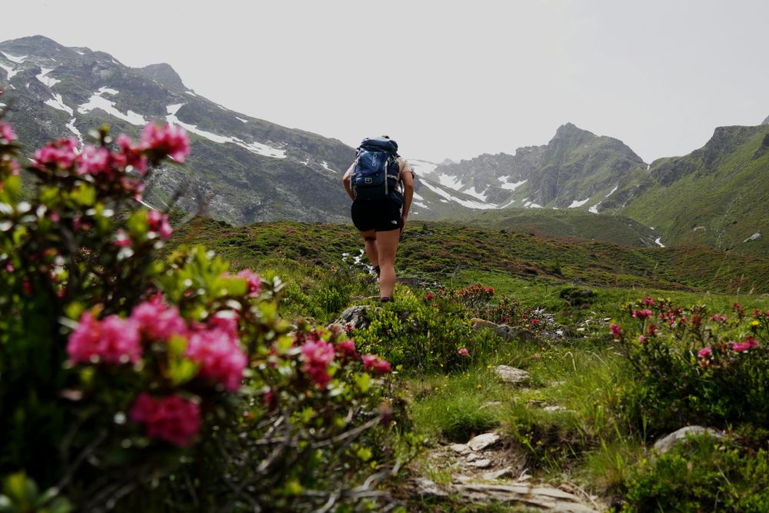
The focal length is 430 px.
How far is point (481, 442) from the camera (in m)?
3.597
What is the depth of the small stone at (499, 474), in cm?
317.2
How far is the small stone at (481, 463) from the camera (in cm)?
333.6
